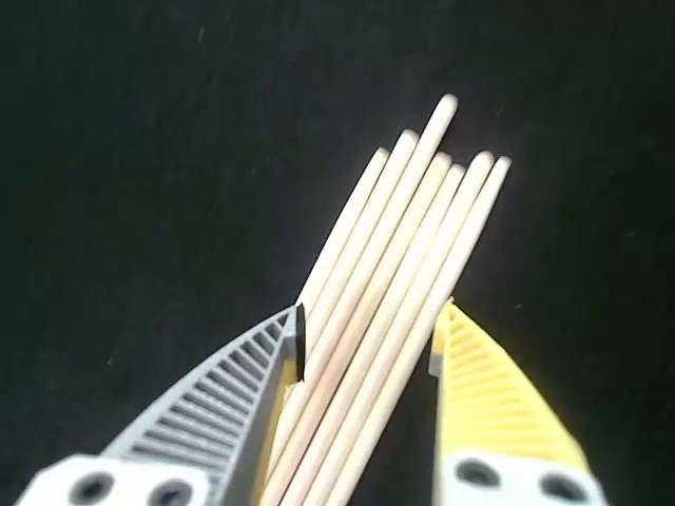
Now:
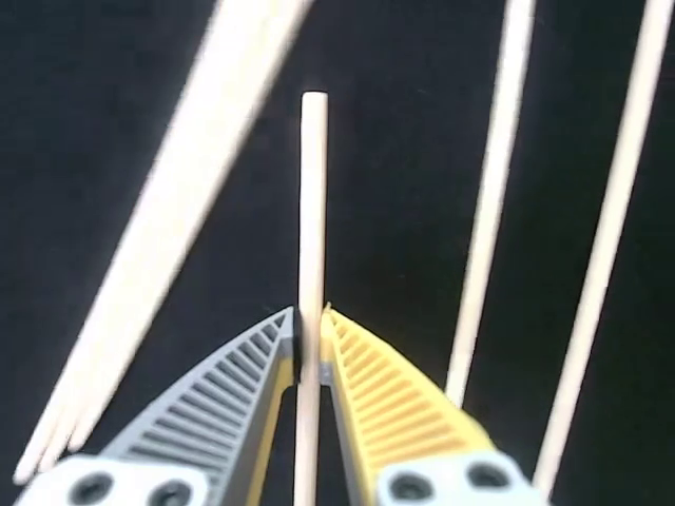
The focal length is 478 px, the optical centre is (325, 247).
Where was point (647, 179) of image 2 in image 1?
out of view
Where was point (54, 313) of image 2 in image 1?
out of view
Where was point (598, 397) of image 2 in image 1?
out of view
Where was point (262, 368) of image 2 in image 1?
on the gripper
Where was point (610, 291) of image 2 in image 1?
out of view
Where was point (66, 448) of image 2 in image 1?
out of view
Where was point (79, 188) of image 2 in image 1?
hidden
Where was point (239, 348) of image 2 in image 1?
on the gripper
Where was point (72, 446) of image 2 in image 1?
out of view
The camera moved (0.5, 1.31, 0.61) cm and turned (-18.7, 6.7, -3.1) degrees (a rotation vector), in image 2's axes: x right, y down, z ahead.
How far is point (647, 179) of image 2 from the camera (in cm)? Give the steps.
Same point in image 1: out of view, so can't triangulate
Estimated depth: about 13.2 cm
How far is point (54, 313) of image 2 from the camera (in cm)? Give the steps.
Same point in image 1: out of view, so can't triangulate
Estimated depth: about 14.7 cm
